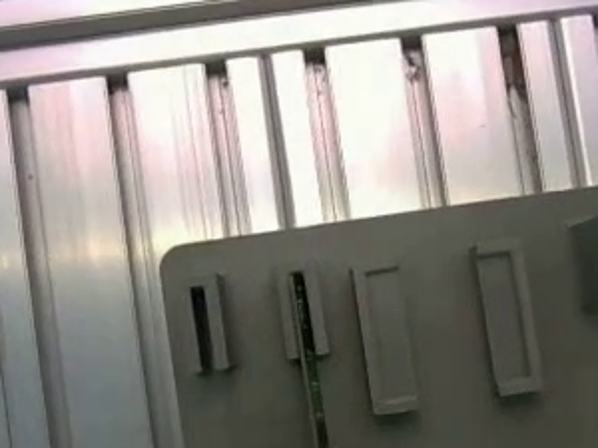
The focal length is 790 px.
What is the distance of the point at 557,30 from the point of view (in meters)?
0.327

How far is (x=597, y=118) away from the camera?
0.320 metres

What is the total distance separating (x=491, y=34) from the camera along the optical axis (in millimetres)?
325

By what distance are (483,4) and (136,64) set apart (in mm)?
142

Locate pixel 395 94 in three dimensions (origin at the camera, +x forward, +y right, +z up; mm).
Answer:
(323, 39, 52)

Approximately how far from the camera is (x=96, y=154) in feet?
1.054

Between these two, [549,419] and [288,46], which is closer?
[549,419]

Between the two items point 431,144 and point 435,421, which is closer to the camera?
point 435,421

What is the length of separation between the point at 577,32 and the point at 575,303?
0.111 meters

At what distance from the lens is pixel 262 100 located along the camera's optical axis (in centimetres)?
32.3

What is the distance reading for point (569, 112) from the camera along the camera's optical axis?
1.057ft

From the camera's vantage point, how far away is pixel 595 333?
29.9 centimetres

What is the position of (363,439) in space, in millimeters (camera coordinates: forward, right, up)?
(295, 25, -82)

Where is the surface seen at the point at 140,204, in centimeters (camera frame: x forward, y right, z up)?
(32.0, -6.3, 0.8)

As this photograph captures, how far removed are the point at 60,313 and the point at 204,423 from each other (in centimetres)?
7.2

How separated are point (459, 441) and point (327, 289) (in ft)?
0.252

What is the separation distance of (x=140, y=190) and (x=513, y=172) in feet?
0.489

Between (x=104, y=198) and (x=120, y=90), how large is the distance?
0.150 feet

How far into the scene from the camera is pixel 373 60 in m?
0.325

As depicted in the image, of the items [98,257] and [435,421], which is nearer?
[435,421]

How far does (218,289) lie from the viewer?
0.928 feet
